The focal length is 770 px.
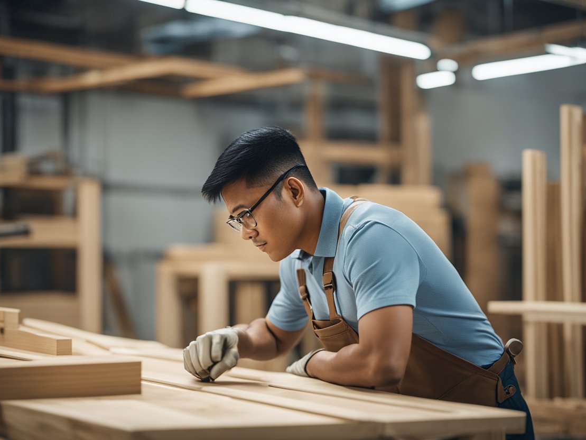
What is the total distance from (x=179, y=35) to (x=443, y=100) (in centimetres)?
349

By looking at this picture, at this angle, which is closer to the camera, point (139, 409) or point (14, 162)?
point (139, 409)

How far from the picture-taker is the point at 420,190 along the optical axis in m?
7.28

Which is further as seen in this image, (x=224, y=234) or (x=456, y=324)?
(x=224, y=234)

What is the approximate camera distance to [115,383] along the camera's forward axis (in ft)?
5.65

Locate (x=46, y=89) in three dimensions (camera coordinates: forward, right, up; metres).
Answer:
(7.40, -2.38, 1.26)

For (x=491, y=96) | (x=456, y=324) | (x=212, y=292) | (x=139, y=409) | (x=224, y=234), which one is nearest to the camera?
(x=139, y=409)

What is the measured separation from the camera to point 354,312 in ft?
7.17

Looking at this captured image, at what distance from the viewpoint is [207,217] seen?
8.63m

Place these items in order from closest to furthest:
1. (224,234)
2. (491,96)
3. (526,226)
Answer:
1. (526,226)
2. (224,234)
3. (491,96)

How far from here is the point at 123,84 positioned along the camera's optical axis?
799 centimetres

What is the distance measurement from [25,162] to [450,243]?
4.74 metres

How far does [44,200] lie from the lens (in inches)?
288

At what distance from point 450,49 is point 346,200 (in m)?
6.15

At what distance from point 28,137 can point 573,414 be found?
5448mm

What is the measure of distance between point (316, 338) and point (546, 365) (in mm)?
2549

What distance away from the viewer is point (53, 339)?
7.19ft

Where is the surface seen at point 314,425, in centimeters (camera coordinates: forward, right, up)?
(142, 4, -38)

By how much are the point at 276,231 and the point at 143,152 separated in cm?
616

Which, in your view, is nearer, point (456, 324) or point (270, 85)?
point (456, 324)

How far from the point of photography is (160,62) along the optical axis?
678cm

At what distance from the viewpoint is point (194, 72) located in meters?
6.99

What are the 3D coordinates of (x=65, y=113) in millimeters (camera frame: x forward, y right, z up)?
(7589, -2261, 1052)
